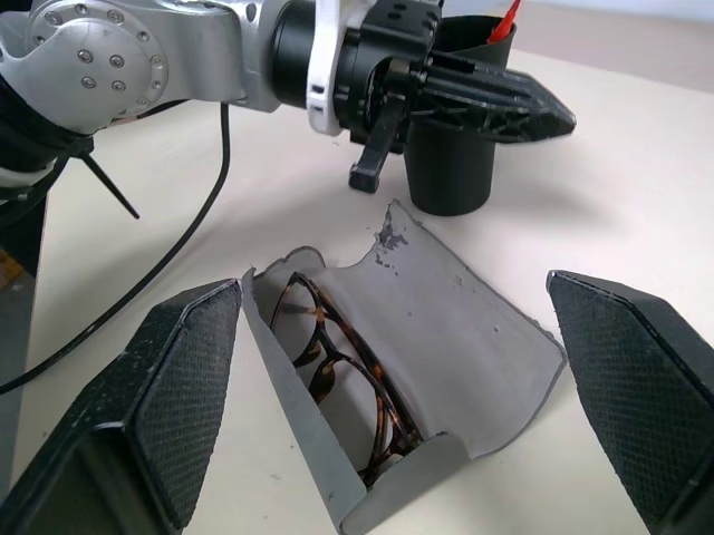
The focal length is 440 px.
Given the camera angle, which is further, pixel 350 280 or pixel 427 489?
pixel 350 280

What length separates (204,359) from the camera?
78 mm

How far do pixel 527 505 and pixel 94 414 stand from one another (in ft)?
0.554

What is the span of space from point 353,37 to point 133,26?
0.092 meters

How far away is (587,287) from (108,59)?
202 mm

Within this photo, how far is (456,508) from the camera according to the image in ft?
0.576

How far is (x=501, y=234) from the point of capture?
29.1cm

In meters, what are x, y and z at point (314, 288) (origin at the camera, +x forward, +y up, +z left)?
(0.273, -0.013, 0.024)

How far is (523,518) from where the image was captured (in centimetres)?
16.7

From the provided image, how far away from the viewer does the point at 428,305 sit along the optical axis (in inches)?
10.09

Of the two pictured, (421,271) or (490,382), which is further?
(421,271)

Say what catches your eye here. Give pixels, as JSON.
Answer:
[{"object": "cup", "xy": [453, 168]}]

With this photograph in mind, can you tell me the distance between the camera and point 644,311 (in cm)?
7.2

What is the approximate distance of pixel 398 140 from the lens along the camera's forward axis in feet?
0.715

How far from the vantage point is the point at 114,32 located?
0.181m

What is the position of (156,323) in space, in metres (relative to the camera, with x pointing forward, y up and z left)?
(0.072, -0.009, 0.032)

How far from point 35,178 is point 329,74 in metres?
0.166
